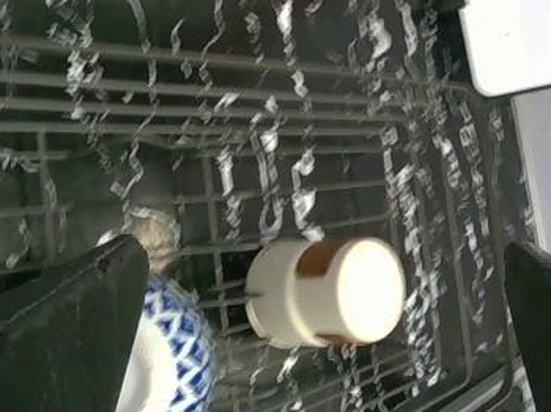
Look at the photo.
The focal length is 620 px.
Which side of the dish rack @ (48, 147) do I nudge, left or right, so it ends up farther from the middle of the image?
right
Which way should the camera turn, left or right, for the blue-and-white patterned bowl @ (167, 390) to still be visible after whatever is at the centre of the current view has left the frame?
left
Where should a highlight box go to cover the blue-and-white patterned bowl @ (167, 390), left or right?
left
